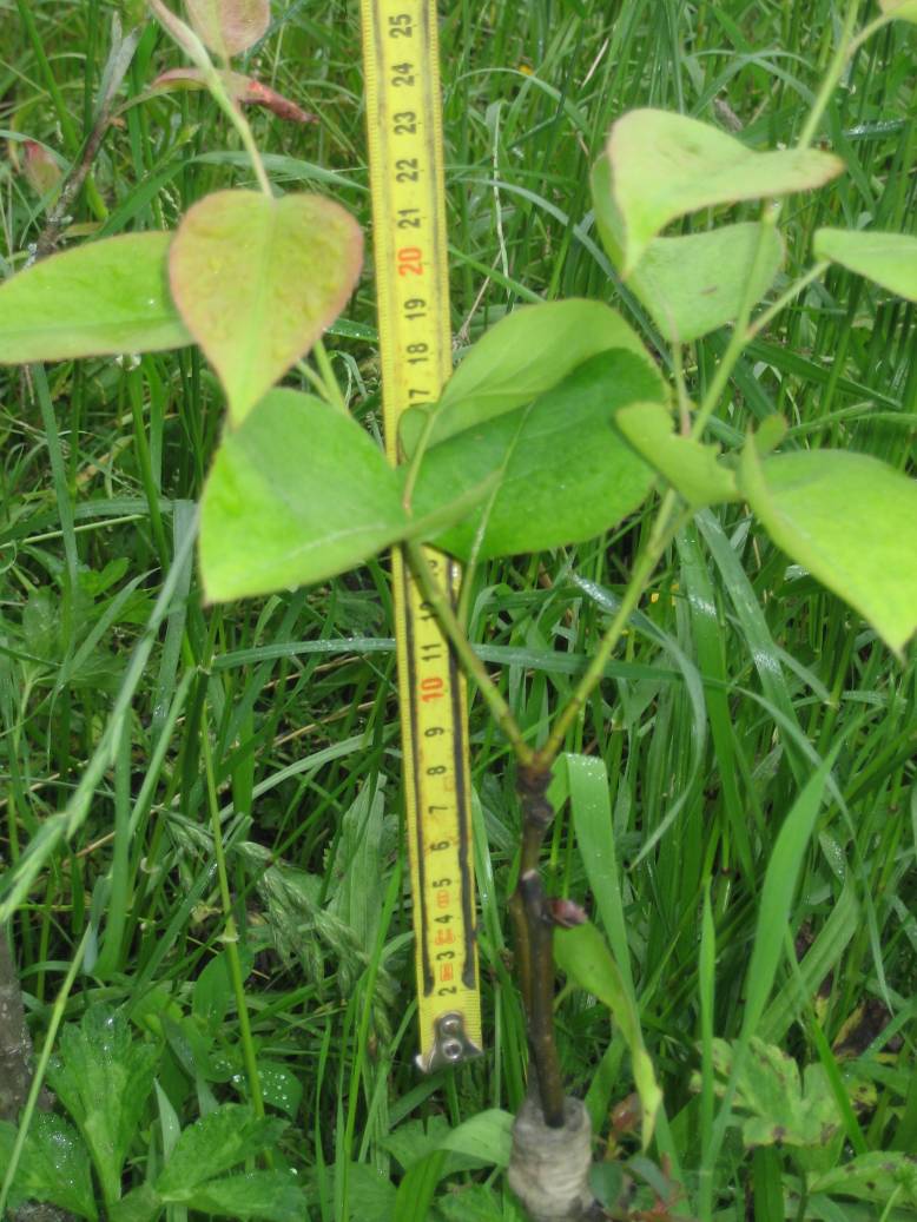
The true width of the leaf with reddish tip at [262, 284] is five centimetres.
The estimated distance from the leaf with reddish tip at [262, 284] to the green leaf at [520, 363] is eight centimetres.
